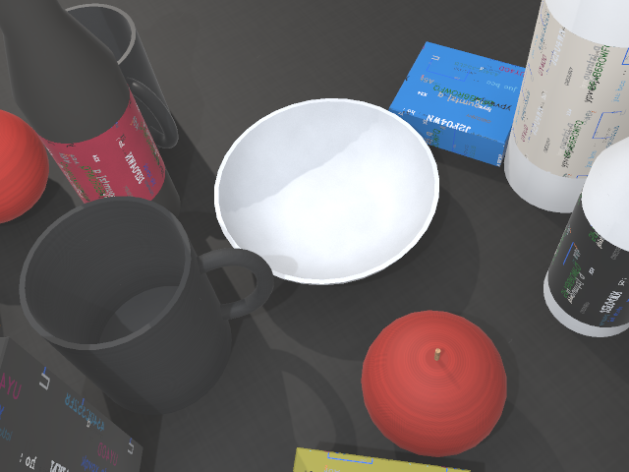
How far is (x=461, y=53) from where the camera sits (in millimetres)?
513

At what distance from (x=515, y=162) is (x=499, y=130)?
28 mm

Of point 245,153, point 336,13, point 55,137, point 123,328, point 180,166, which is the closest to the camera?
point 55,137

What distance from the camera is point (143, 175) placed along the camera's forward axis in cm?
43.5

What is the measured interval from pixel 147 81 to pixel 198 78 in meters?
0.08

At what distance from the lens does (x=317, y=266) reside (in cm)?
45.3

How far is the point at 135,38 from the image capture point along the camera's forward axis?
46.3 centimetres

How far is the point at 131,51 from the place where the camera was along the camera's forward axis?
45.8cm

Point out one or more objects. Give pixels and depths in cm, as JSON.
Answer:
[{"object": "box", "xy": [461, 101], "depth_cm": 48.9}, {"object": "bowl", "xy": [327, 190], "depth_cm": 48.9}, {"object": "mug", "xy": [126, 287], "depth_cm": 44.7}]

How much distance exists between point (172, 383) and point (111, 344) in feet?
0.22

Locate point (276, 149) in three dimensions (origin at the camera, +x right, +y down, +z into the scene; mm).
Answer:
(-27, -62, 496)

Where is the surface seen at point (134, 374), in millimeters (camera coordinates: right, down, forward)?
(-95, 73, 360)

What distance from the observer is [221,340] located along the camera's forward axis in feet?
1.36

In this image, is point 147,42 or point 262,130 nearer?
point 262,130

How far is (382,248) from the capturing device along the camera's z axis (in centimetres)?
45.3

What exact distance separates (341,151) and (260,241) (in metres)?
0.09

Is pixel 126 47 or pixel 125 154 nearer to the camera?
pixel 125 154

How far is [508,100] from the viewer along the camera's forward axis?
0.49 metres
